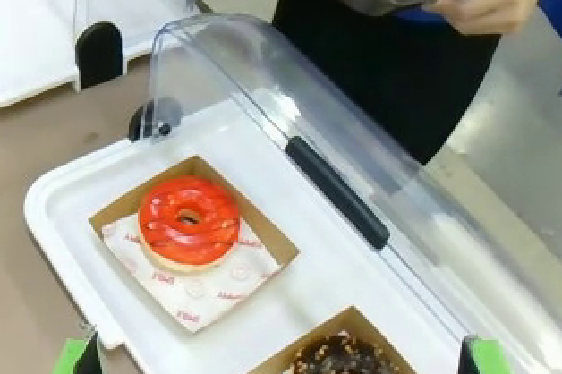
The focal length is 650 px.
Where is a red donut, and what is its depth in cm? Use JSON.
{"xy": [188, 215], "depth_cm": 57.0}
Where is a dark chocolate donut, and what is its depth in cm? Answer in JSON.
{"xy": [335, 362], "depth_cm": 50.7}
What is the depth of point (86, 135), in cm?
65.0
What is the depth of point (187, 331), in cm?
52.2
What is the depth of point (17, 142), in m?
0.63
